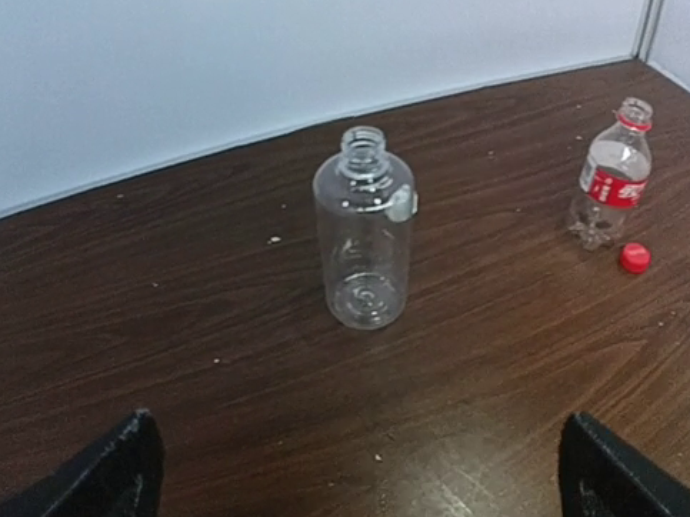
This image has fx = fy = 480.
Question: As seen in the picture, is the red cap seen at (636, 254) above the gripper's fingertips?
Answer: Yes.

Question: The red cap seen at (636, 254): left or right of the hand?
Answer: Right!

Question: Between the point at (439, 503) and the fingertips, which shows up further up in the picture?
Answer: In the picture, the fingertips appear further up.

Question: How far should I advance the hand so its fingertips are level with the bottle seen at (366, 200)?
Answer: 8.3 inches ahead.

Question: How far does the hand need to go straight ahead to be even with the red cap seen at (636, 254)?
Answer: About 11.8 inches, forward only.

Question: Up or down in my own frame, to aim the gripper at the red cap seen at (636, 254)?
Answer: You'd move down.

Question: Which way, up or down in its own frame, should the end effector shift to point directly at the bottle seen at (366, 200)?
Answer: The gripper should go down.

